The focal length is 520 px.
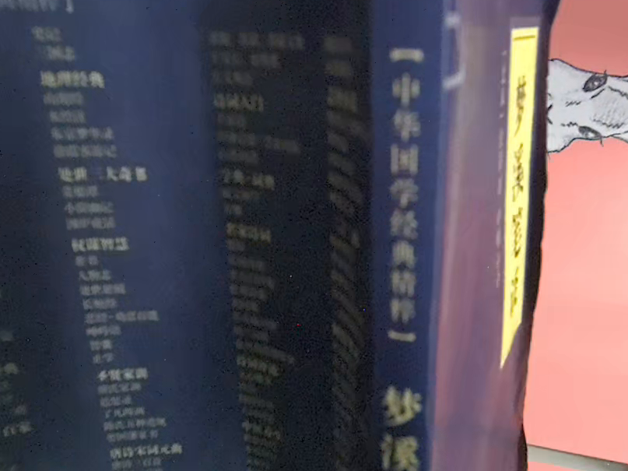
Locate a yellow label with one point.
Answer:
(517, 173)

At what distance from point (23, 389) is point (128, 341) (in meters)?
0.021

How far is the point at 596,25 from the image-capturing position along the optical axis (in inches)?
13.74

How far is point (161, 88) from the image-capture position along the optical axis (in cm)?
9.8

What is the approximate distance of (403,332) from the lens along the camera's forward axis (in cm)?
6.0

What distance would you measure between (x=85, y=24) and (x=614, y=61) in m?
0.372

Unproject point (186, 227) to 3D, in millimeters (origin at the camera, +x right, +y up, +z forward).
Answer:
(-24, 1, 107)

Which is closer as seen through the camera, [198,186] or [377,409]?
[377,409]

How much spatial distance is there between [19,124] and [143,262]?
1.22 inches

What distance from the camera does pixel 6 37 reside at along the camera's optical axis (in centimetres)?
9.7

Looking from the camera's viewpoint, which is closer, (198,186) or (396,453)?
(396,453)

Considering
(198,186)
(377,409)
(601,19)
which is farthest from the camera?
(601,19)

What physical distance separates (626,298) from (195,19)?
1.389ft

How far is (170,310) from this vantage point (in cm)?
11.5

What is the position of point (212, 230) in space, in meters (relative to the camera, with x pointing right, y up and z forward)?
(-0.019, 0.001, 0.106)

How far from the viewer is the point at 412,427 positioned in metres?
0.063

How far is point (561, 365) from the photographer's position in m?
0.439

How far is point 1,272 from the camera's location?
108 millimetres
